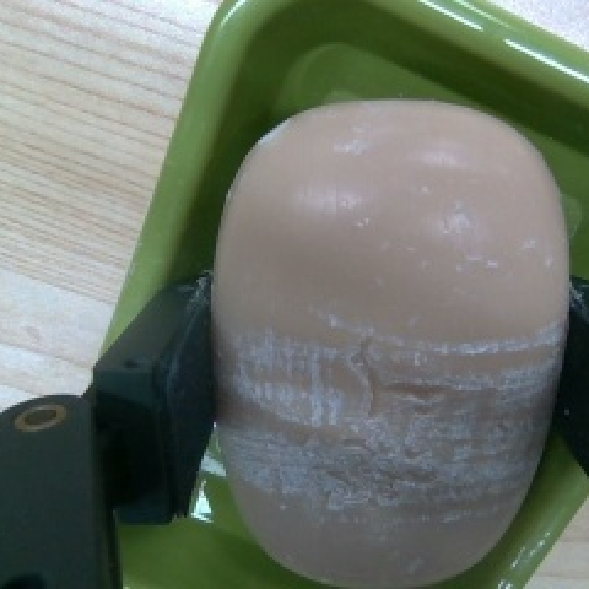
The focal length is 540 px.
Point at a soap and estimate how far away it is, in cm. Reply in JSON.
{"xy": [388, 290], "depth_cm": 7.1}
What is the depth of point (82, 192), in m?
0.119
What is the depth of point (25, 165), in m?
0.118
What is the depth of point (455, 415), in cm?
7.7
